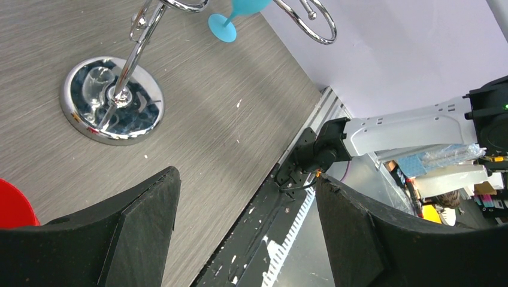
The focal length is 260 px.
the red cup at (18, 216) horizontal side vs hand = left
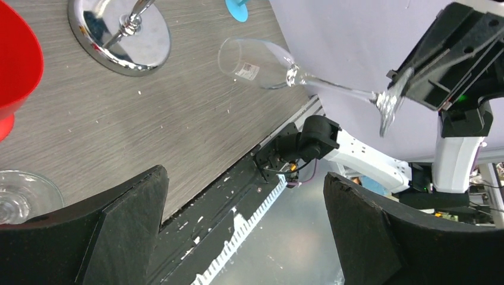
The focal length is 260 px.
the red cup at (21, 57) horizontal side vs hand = left
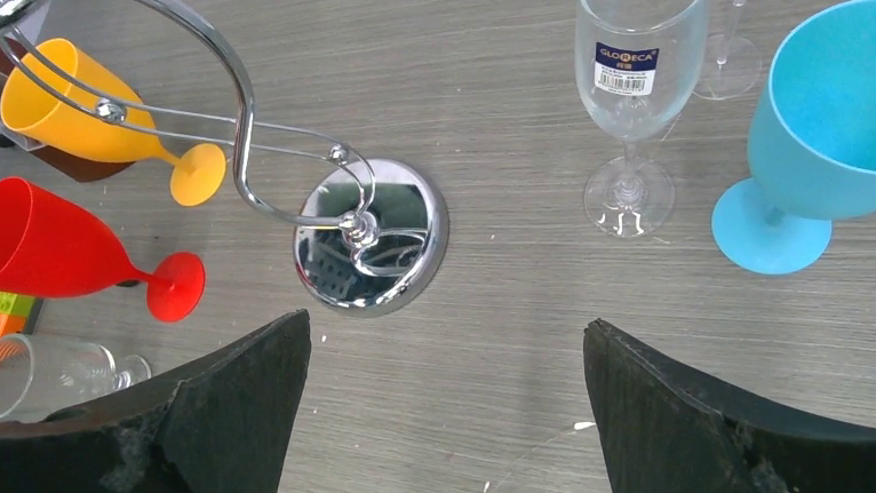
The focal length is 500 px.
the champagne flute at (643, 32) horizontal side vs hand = right
